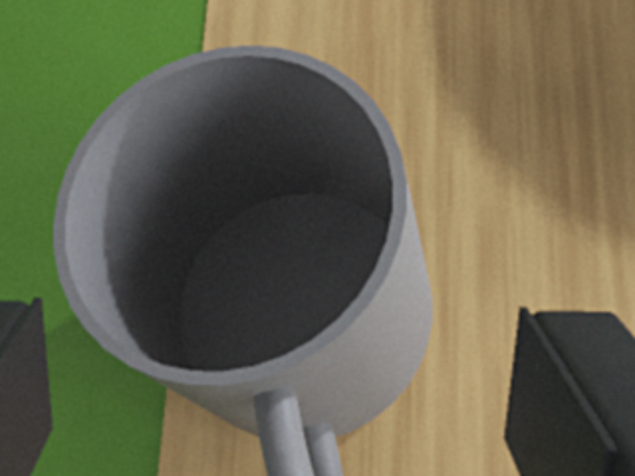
Query: What's the 3D distance the surface at <548, 106> to the mug at <253, 258>? [centimetres] Tell me briefly.
Result: ~11.0 centimeters
Query: How far does the mug at <253, 258> lie from the point of view of this shot? [centimetres] Answer in a sentence.
Result: That's 29.0 centimeters.
Query: What's the distance from my viewpoint to the surface at <548, 106>? [centimetres] Tell me briefly.
Result: Depth: 29.4 centimeters.
Query: Which would the camera see as farther away: the surface at <203, 250> or the surface at <352, 350>? Answer in a sentence.
Result: The surface at <203, 250> sits farther back.
Query: Could you work out the distance between the surface at <572, 240> and the surface at <141, 441>? [centimetres] Answer in a sentence.
Result: It's about 15.0 centimeters.
